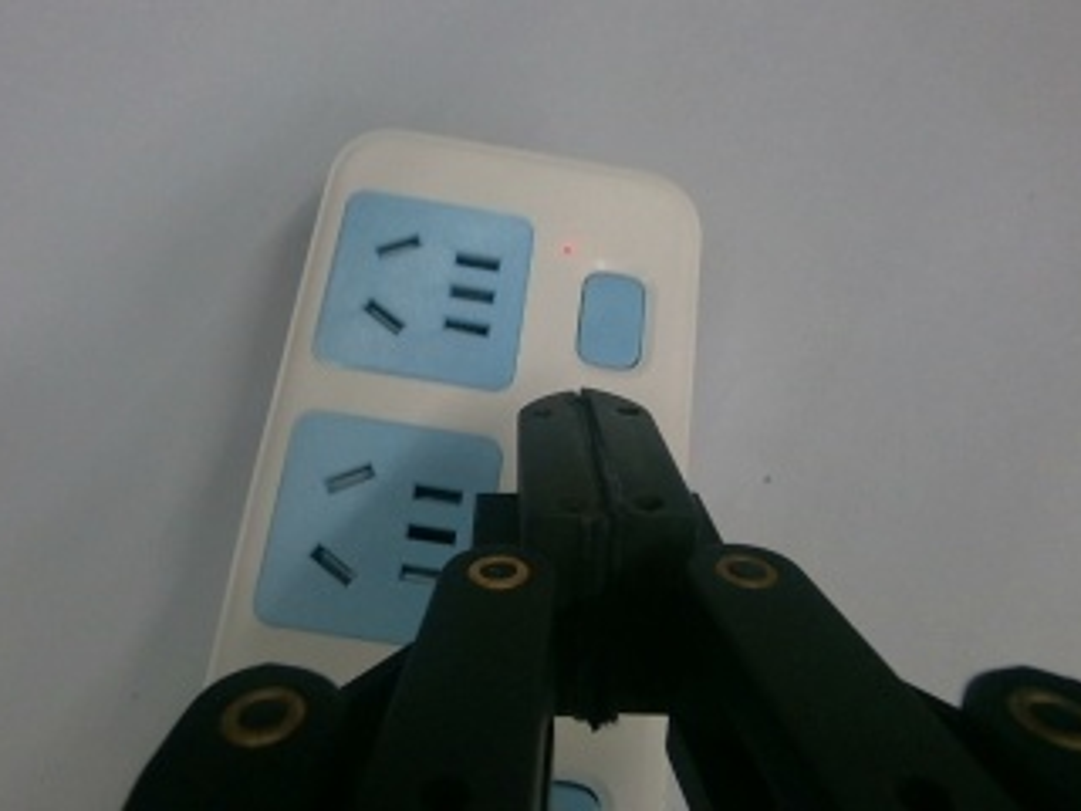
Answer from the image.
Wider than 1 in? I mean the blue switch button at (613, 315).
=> No.
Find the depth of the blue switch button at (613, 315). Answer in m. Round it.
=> About 0.13 m.
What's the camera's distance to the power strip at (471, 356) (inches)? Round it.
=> About 5 in.
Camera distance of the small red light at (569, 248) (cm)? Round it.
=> About 13 cm.
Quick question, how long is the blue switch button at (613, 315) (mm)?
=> About 18 mm.
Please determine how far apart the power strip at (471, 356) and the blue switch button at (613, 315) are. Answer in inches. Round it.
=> About 1 in.
